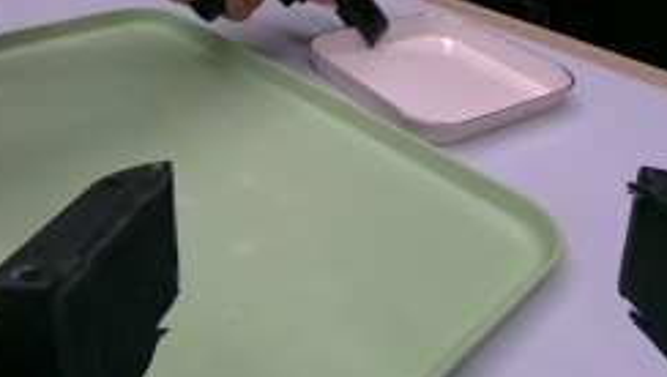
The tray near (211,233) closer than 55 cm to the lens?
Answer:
Yes.
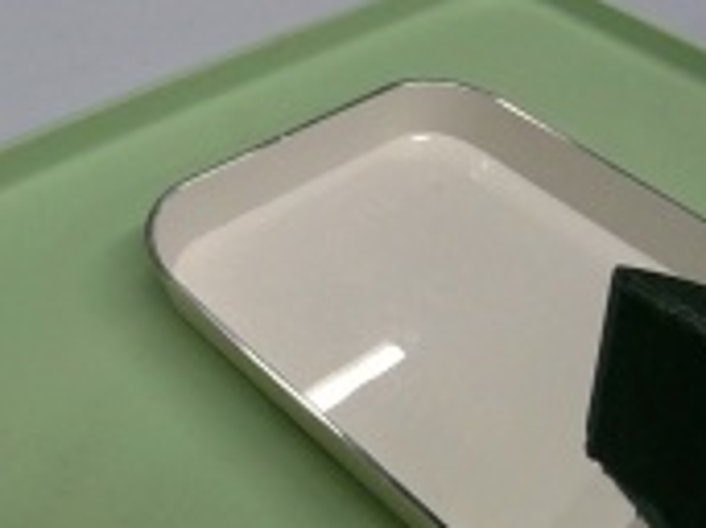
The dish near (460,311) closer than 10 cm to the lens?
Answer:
No.
